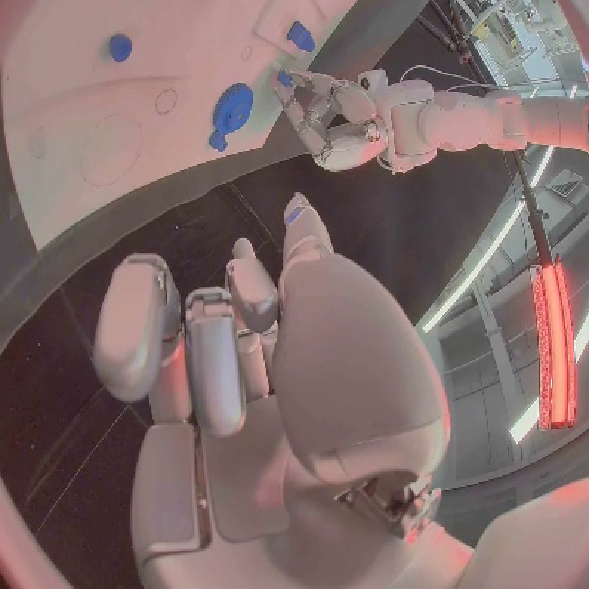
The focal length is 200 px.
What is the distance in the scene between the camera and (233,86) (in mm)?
183

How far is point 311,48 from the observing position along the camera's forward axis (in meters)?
0.188

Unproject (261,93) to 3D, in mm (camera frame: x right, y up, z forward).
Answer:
(-53, 240, 237)

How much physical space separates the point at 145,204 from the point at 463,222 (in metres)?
1.229

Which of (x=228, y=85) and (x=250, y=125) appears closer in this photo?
(x=228, y=85)

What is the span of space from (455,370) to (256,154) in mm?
3260

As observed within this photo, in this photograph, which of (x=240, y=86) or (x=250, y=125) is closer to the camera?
(x=240, y=86)

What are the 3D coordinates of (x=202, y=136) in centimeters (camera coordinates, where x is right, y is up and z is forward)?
(-12.5, 16.3, 21.4)

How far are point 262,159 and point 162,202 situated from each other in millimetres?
276

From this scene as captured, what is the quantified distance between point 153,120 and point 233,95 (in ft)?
0.326

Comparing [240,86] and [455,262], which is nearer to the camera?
[240,86]

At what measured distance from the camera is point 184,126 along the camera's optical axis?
176mm

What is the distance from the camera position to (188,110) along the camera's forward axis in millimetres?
162

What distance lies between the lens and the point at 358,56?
0.342 m

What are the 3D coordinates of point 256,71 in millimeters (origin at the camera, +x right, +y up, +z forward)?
(-52, 229, 191)

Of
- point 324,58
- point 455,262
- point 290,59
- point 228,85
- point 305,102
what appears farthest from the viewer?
point 455,262

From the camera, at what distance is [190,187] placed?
27.8cm

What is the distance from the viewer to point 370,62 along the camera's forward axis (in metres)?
0.416

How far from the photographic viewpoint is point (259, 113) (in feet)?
0.909

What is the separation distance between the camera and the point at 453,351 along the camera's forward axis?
2363 mm

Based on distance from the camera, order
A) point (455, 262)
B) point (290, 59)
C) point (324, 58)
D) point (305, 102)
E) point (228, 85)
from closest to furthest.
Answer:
point (228, 85), point (290, 59), point (324, 58), point (305, 102), point (455, 262)

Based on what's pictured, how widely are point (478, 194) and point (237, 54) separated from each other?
1.156m

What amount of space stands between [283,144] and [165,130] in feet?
1.231
